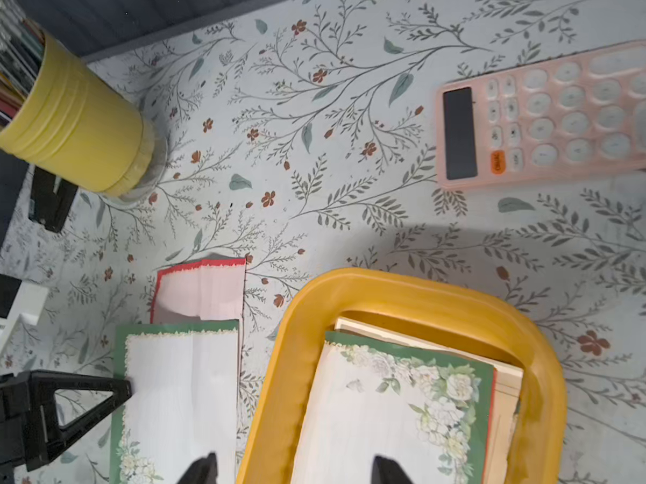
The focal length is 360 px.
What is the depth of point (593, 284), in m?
0.236
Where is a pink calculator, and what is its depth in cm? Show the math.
Location: (577, 116)
Edge pixels: (541, 62), (562, 179)
Size in the image = sqrt((562 - 541)^2 + (179 - 62)^2) = 119 px
Physical size ≈ 8.9 cm
Depth = focal length * physical size / size in the image = 360 * 8.9 / 119 = 26.9 cm
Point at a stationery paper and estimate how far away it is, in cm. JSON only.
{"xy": [175, 423], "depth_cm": 35.3}
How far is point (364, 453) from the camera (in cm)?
25.7
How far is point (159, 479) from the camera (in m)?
0.344
